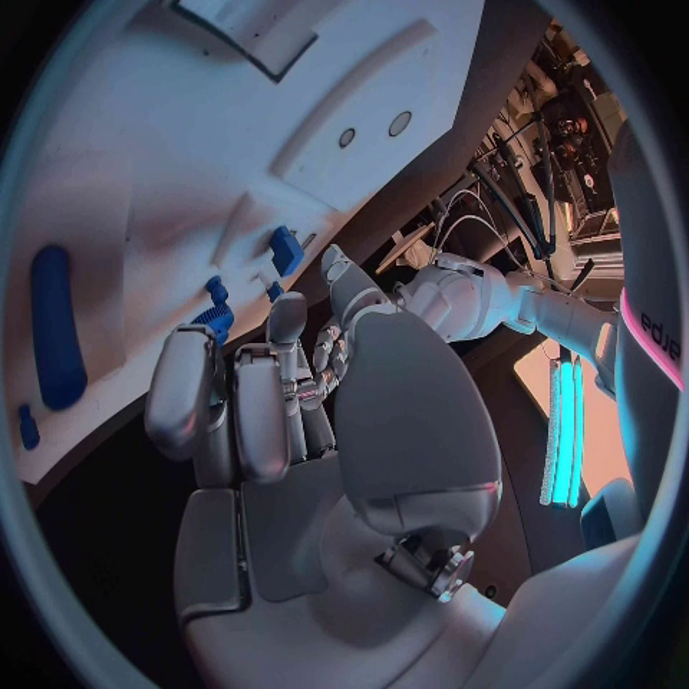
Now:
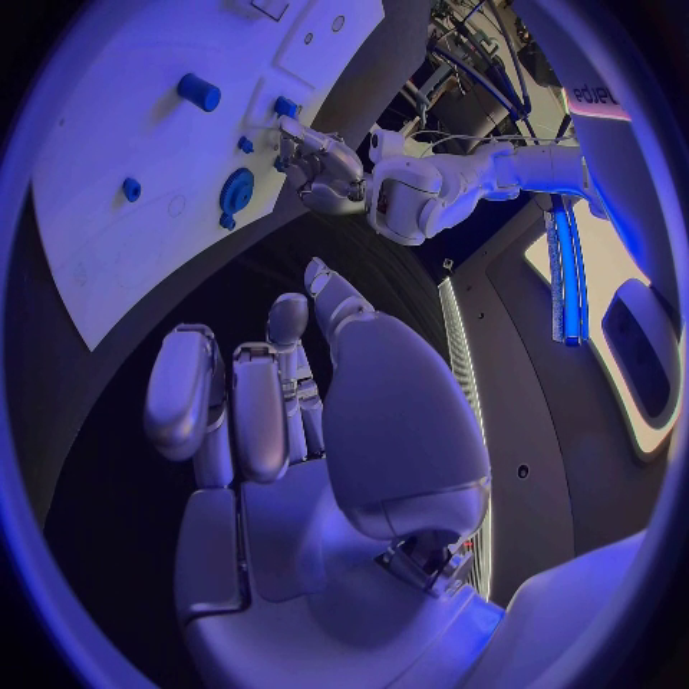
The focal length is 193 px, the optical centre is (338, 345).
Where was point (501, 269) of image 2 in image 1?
[489, 378]
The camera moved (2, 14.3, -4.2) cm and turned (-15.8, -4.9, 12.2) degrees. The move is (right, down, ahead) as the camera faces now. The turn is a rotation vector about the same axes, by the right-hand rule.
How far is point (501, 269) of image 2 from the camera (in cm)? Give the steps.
Same point in image 1: (489, 378)
Lens distortion: too large to triangulate
Depth: about 182.0 cm
